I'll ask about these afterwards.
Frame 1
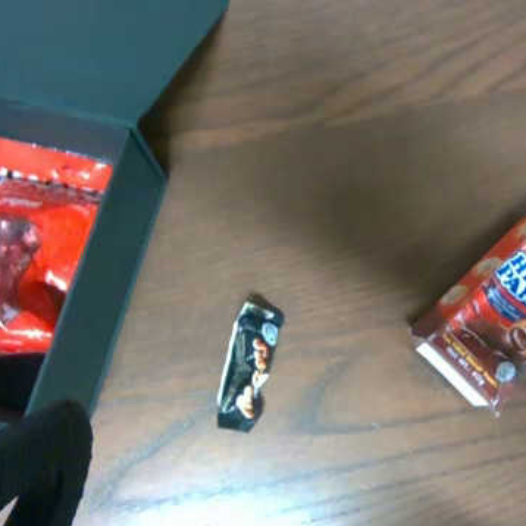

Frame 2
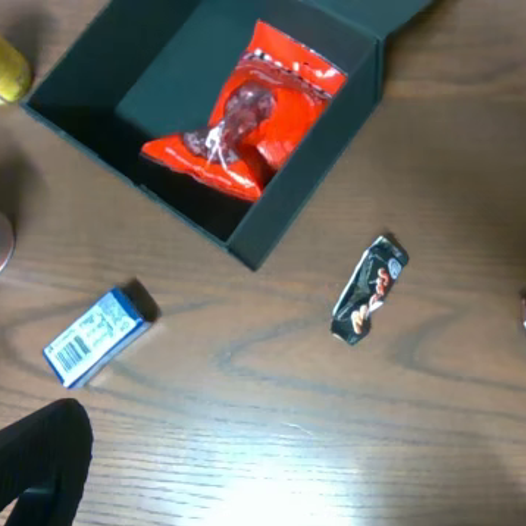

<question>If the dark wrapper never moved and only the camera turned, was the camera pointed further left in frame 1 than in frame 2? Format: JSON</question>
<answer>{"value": "no"}</answer>
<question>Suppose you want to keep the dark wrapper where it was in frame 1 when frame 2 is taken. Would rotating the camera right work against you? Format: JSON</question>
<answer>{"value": "no"}</answer>
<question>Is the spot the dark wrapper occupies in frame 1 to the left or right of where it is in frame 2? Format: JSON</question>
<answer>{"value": "left"}</answer>
